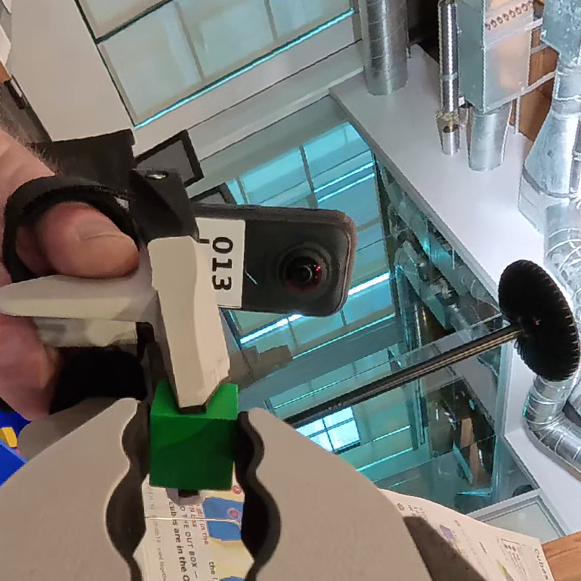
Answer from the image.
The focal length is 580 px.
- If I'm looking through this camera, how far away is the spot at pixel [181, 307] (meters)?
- 0.141 meters
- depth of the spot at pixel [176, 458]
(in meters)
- 0.127 meters
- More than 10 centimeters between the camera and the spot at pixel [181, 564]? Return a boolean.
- true
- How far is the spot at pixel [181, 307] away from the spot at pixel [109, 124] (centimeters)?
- 559.0 centimeters
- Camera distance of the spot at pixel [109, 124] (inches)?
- 209.9 inches
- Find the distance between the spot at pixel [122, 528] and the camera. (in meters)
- 0.085 meters
